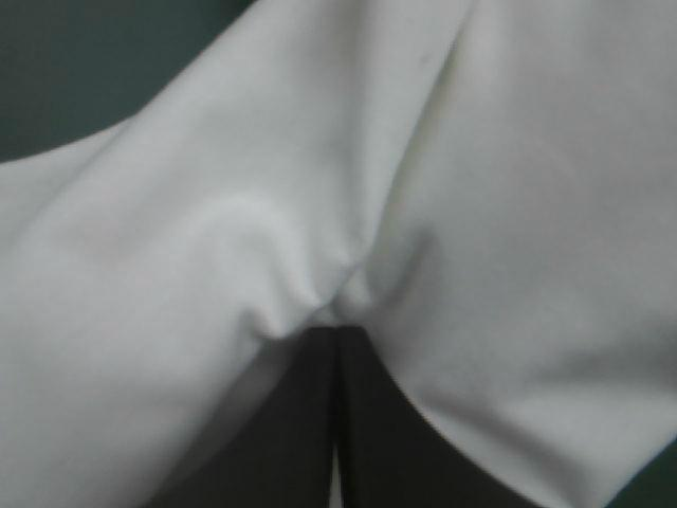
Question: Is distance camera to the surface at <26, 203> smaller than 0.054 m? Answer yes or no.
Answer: No

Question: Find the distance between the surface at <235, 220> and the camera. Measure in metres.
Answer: Around 0.109 m

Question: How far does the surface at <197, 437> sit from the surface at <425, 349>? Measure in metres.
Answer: Around 0.053 m

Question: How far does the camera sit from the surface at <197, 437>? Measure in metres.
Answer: Around 0.108 m

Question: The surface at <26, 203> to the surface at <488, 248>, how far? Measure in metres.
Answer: Around 0.097 m

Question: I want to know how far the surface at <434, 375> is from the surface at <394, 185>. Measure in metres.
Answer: Around 0.044 m

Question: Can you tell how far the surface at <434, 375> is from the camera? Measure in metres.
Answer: Around 0.120 m

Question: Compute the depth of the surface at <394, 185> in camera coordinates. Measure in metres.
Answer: Around 0.118 m

